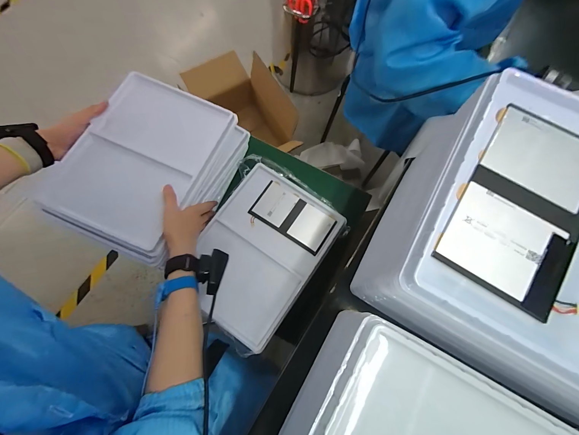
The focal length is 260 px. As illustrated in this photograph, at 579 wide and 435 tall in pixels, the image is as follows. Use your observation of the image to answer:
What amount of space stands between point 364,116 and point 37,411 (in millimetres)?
760

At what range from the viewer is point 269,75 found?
100.2 centimetres

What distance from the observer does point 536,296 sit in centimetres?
20.3

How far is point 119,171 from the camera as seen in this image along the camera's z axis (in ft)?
1.657

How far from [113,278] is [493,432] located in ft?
3.900

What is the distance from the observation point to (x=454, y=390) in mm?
499

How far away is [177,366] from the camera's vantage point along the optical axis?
0.324 m

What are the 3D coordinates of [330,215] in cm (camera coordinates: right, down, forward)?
(8.9, -0.4, 57.7)

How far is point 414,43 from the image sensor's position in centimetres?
37.3

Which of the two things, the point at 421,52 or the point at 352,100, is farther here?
the point at 352,100

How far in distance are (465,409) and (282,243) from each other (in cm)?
43.7

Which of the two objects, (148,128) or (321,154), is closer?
(148,128)

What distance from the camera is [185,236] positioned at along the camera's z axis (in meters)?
0.453

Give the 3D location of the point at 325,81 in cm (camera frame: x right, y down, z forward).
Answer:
(18.3, -68.3, 132.6)

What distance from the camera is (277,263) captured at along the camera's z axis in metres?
0.549

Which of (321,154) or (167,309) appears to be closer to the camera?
(167,309)

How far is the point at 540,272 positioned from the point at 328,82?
4.356ft

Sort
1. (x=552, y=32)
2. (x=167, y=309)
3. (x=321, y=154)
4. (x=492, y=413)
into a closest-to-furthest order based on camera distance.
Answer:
(x=167, y=309), (x=492, y=413), (x=552, y=32), (x=321, y=154)

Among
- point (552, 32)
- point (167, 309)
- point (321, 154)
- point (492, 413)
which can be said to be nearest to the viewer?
point (167, 309)

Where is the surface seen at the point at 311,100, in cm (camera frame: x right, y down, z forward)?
(10.6, -56.4, 127.4)

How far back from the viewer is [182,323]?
0.359 m

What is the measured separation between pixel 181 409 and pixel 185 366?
4.9cm

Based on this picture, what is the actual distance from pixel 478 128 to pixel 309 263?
37.4cm
